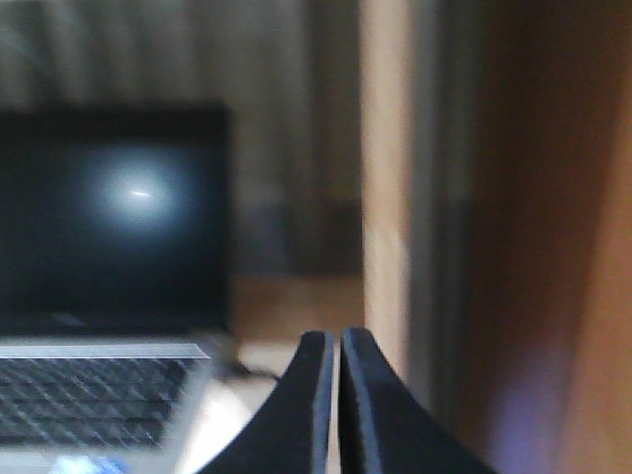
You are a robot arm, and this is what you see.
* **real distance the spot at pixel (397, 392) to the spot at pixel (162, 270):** 475 mm
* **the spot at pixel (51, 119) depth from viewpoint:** 551 mm
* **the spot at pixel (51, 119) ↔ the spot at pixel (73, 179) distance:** 66 mm
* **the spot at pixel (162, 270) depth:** 537 mm
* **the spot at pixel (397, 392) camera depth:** 89 mm
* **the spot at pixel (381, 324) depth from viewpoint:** 306 mm
